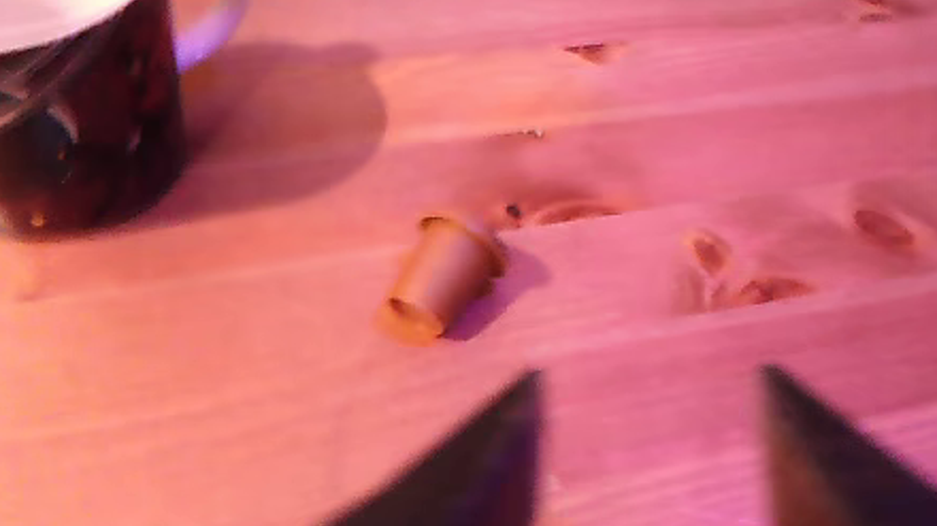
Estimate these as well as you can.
Input: What's the spatial distance between the toppled coffee capsule @ x=444, y=273 and the dark mug @ x=52, y=50, in mm?
Output: 115 mm
Input: will need to grip the toppled coffee capsule @ x=444, y=273, how wide is it
Use mm.
Output: 24 mm
Input: nearer the camera? the toppled coffee capsule @ x=444, y=273 or the dark mug @ x=52, y=50
Output: The dark mug
Input: How long is the toppled coffee capsule @ x=444, y=273 please, in mm?
Output: 40 mm
Input: Checking: how far is the counter @ x=771, y=71 from my camera right now, in mm?
Output: 392 mm
